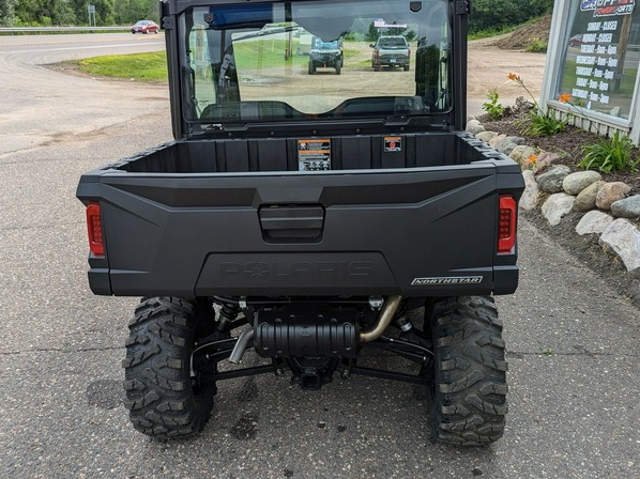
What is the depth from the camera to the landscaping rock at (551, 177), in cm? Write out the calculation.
Edge pixels: (538, 189), (571, 171)
True span across the line of sight ≈ 39.0 cm
Apparent span = √((571 - 538)² + (189 - 171)²) = 38 px
Focal length ≈ 550 px
Distance = focal length × true span / apparent span = 550 × 39.0 / 38 = 564.5 cm
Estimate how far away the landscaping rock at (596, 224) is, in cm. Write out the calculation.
Edge pixels: (578, 221), (612, 221)
True span across the line of sight ≈ 29.9 cm
Apparent span = 612 - 578 = 34 px
Distance = focal length × true span / apparent span = 550 × 29.9 / 34 = 483.7 cm
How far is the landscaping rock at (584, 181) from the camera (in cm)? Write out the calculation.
Edge pixels: (563, 191), (595, 171)
True span across the line of sight ≈ 36.2 cm
Apparent span = √((595 - 563)² + (191 - 171)²) = 38 px
Distance = focal length × true span / apparent span = 550 × 36.2 / 38 = 523.9 cm
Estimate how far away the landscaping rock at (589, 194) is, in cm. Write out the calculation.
Edge pixels: (596, 180), (584, 211)
True span across the line of sight ≈ 30.5 cm
Apparent span = √((596 - 584)² + (211 - 180)²) = 33 px
Distance = focal length × true span / apparent span = 550 × 30.5 / 33 = 508.3 cm
